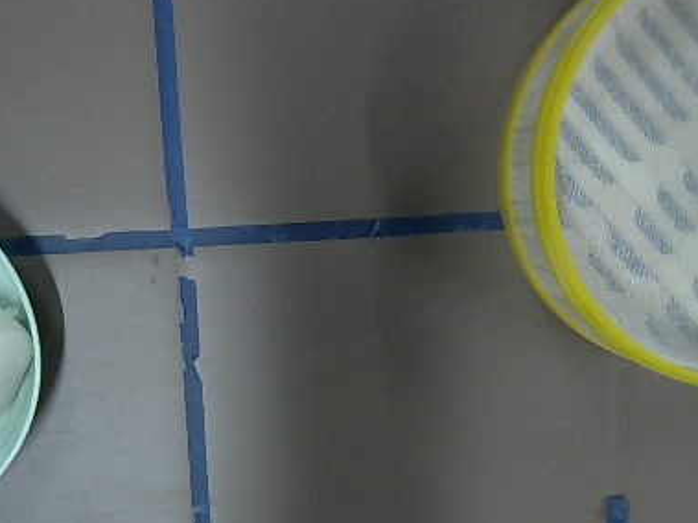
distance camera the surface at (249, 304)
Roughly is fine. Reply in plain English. The camera sees the surface at (249, 304) at a depth of 47 cm.
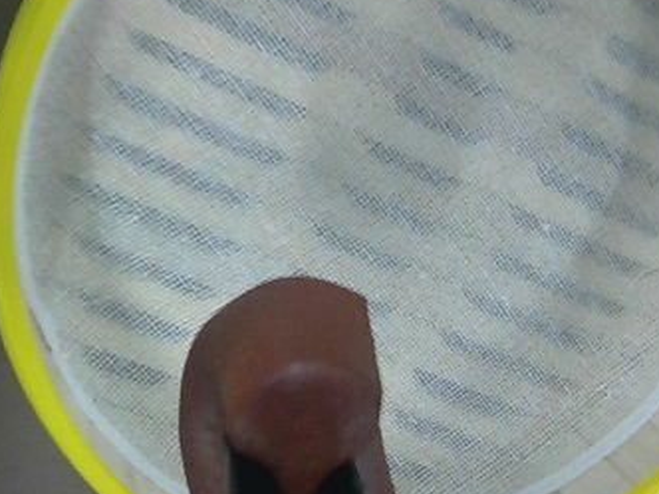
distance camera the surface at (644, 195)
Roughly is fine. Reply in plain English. The camera sees the surface at (644, 195) at a depth of 28 cm.
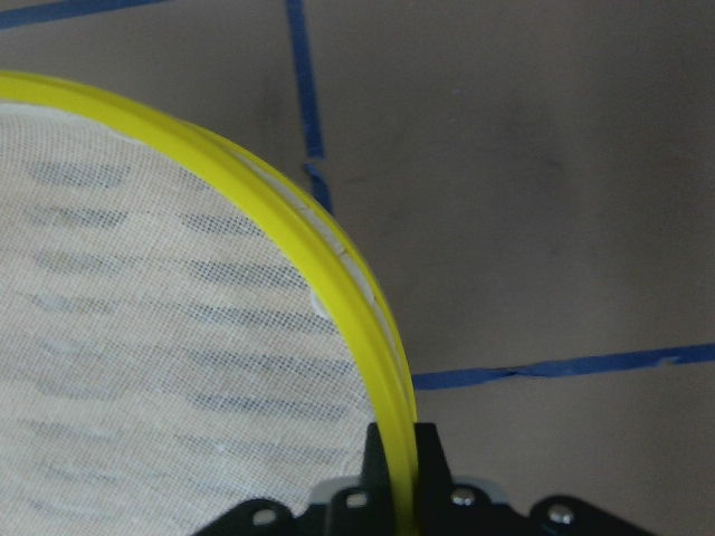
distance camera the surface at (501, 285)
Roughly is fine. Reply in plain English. The camera sees the surface at (501, 285) at a depth of 29 cm.
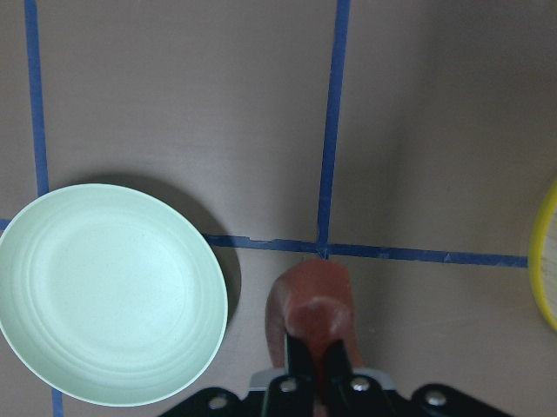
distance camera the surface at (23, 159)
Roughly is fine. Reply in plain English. The camera sees the surface at (23, 159) at a depth of 34 cm.
